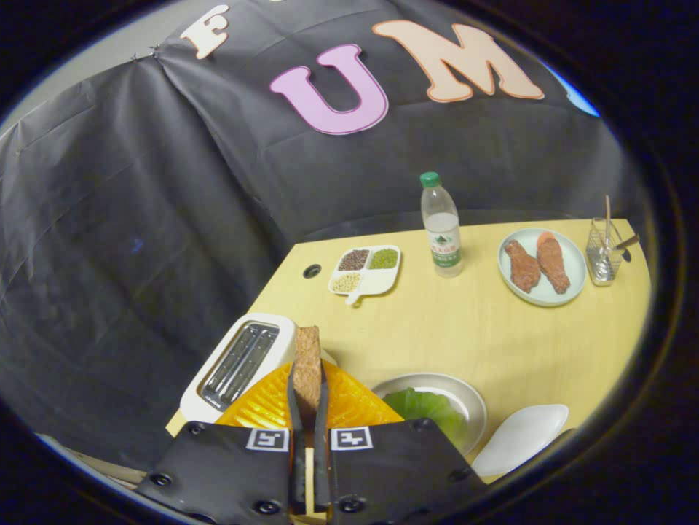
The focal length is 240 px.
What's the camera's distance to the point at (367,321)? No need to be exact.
It's about 45cm away.
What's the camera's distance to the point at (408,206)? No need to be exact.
It's about 67cm away.
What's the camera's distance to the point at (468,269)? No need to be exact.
It's about 46cm away.
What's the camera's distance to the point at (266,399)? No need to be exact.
It's about 9cm away.
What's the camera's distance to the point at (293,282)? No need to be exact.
It's about 65cm away.
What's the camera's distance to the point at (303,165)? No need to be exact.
It's about 66cm away.
